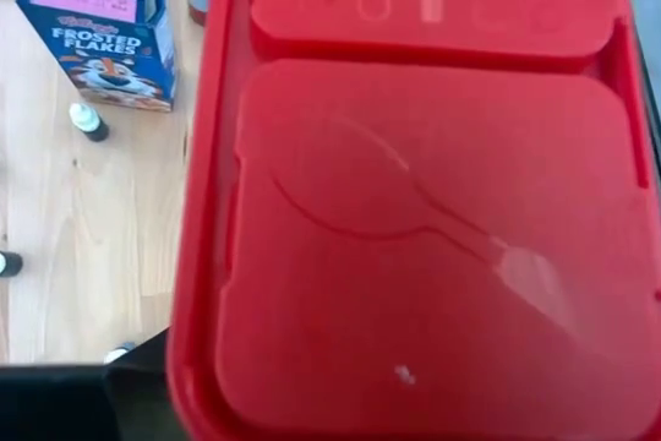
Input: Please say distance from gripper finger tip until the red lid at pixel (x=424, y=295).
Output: 5.7 centimeters
